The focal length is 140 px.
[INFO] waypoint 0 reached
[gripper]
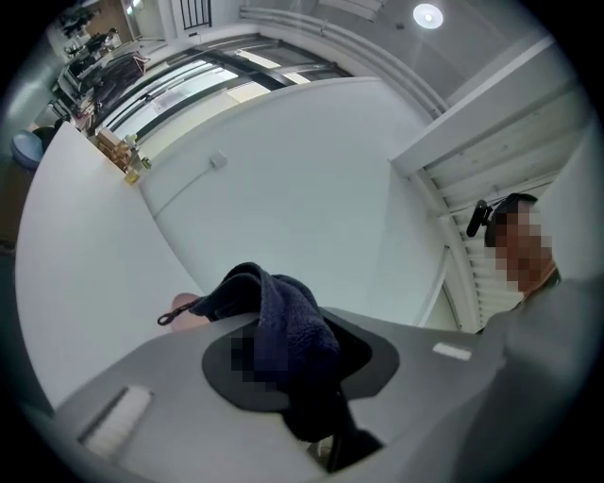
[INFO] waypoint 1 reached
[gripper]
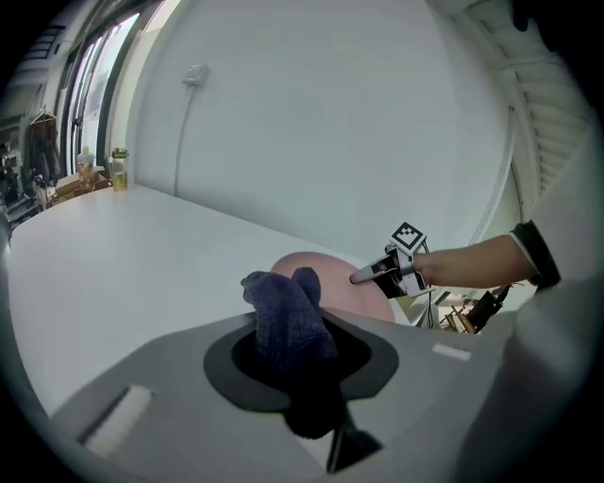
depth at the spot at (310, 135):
449 millimetres
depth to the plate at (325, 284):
301 millimetres
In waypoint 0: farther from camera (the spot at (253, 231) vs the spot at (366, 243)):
the spot at (366, 243)
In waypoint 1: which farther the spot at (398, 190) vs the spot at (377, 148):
the spot at (398, 190)
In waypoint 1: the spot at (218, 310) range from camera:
191 millimetres
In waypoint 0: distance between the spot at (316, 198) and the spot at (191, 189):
752 millimetres
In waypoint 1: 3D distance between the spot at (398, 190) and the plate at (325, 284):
551 millimetres
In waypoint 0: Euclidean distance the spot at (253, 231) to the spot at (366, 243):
697 millimetres
